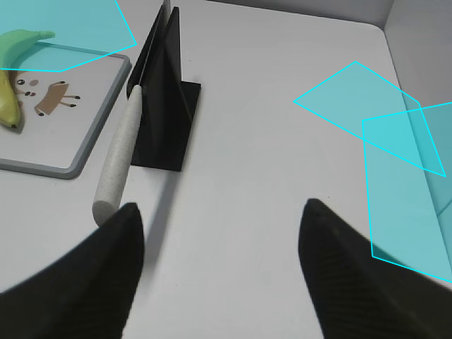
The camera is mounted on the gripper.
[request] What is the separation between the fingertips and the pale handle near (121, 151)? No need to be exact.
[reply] About 185 mm from the pale handle near (121, 151).
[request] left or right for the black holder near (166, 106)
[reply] Left, as far as I can tell.
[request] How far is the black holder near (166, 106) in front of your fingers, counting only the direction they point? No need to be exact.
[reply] Something like 301 mm.
